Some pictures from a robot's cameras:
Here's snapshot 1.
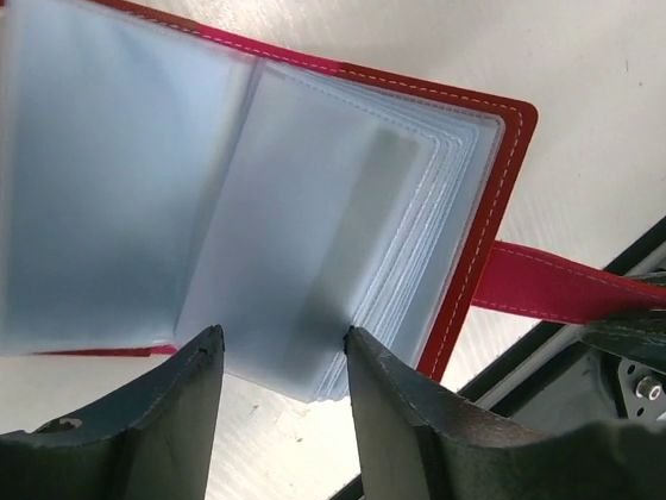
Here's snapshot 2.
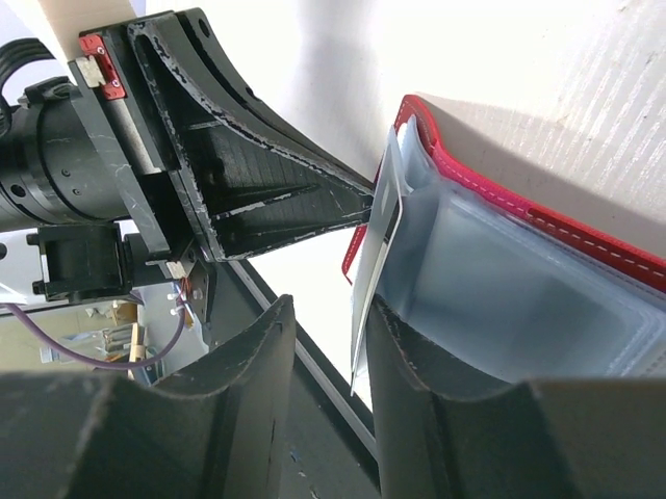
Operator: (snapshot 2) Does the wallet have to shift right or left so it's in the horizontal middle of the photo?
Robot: Left.
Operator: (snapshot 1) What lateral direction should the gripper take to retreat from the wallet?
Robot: Right.
